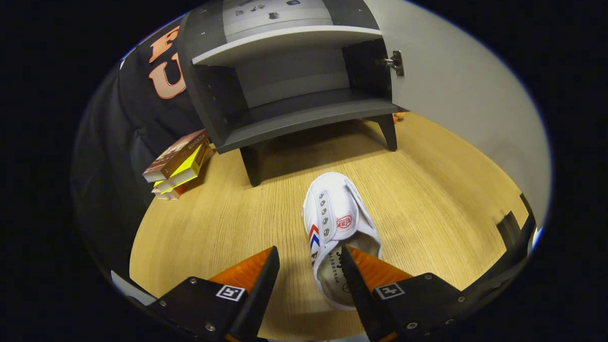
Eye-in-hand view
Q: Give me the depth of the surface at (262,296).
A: about 0.075 meters
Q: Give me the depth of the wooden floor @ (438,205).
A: about 0.197 meters
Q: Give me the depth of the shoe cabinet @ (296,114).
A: about 0.289 meters
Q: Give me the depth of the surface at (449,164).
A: about 0.260 meters
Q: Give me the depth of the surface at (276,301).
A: about 0.139 meters
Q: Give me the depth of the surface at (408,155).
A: about 0.314 meters
